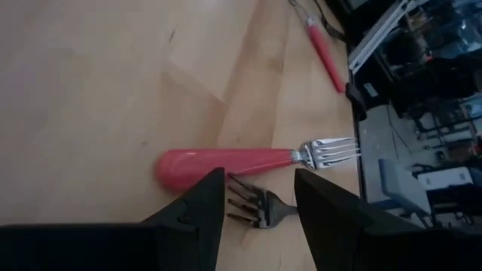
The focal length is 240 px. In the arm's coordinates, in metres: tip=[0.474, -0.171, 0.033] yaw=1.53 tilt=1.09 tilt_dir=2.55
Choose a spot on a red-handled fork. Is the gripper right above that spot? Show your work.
Red-handled fork: at (248, 159)
Where the gripper would land: (210, 196)
Offset right in the picture ≈ 0.021 m
Offset up in the picture ≈ 0.027 m
Picture right, in the arm's axes = (cos(yaw), sin(yaw)) = (cos(1.53), sin(1.53)) = (0.041, 0.999)
Picture up, in the arm's axes = (-sin(yaw), cos(yaw)) = (-0.999, 0.041)
Move = offset right × picture right + offset up × picture up = 0.021 × (0.041, 0.999) + 0.027 × (-0.999, 0.041) = (-0.026, 0.022) m
Goal = tip + move = (0.474, -0.171) + (-0.026, 0.022) = (0.448, -0.149) m
Length of the move = √((-0.026)² + 0.022²) = 0.034 m
Lined up (within 0.02 m)? 0.034 ≥ 0.02, so no
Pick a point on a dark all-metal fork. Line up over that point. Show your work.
Dark all-metal fork: at (252, 207)
Where the gripper would land: (210, 196)
Offset right in the picture ≈ 0.029 m
Offset up in the picture ≈ -0.001 m
Picture right, in the arm's axes = (cos(yaw), sin(yaw)) = (cos(1.53), sin(1.53)) = (0.041, 0.999)
Picture up, in the arm's axes = (-sin(yaw), cos(yaw)) = (-0.999, 0.041)
Move = offset right × picture right + offset up × picture up = 0.029 × (0.041, 0.999) + (-0.001) × (-0.999, 0.041) = (0.002, 0.029) m
Goal = tip + move = (0.474, -0.171) + (0.002, 0.029) = (0.476, -0.142) m
Length of the move = √(0.002² + 0.029²) = 0.029 m
Lined up to begin with (within 0.02 m)? 0.029 ≥ 0.02, so no
